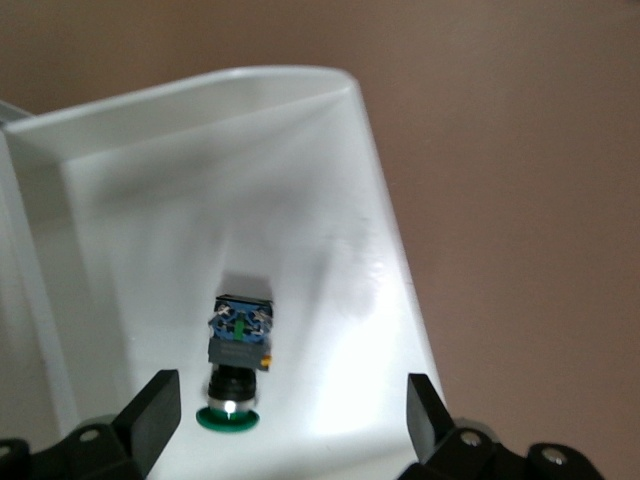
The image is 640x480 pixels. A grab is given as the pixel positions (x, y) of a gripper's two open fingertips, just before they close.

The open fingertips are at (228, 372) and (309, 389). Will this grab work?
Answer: No

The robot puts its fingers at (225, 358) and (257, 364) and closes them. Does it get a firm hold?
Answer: No

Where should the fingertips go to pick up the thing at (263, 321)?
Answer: [[196, 355], [286, 367]]

